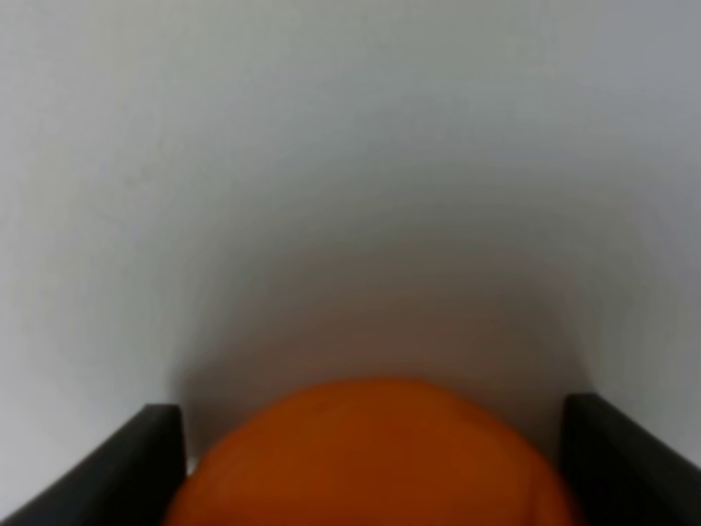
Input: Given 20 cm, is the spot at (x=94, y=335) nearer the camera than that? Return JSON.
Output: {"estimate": true}
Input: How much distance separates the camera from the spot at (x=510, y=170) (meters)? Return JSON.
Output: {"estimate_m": 0.104}
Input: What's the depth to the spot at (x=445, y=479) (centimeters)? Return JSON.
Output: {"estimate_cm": 9.6}
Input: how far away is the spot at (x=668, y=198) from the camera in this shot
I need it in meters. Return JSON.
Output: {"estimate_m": 0.104}
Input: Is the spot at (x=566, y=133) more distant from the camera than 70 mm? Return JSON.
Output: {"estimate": true}
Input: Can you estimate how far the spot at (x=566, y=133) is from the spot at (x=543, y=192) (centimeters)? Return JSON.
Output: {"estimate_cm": 1.0}
